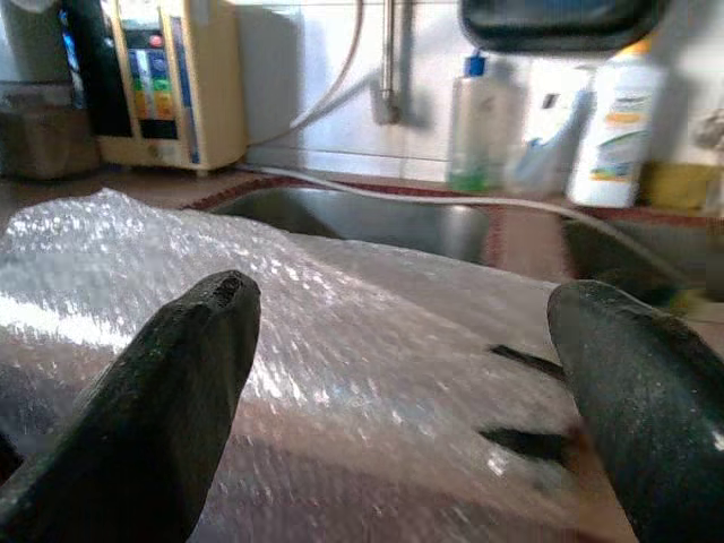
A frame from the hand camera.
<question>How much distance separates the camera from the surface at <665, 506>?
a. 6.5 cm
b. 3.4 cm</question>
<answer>a</answer>
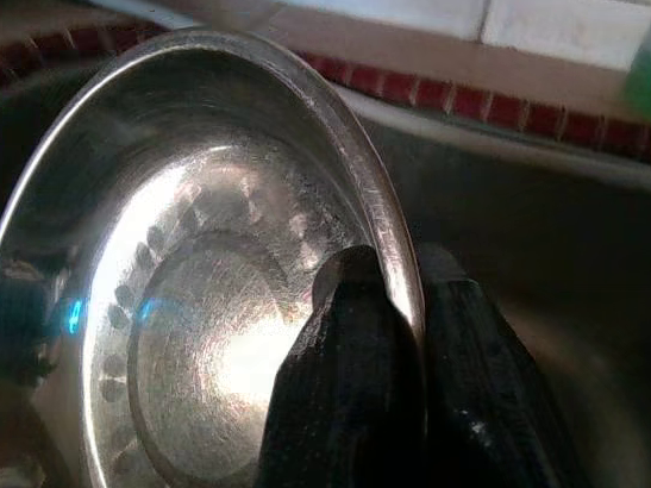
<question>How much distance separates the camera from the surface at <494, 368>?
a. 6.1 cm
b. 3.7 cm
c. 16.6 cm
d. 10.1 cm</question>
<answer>a</answer>
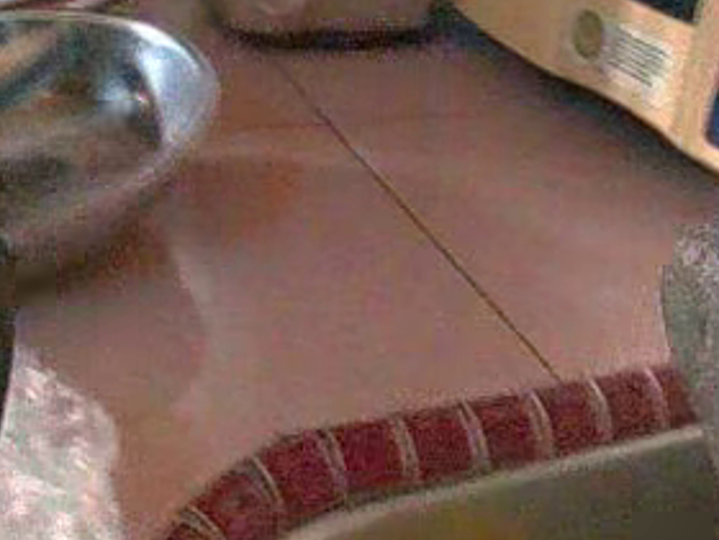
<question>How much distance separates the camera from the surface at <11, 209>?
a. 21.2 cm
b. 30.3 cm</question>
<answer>b</answer>
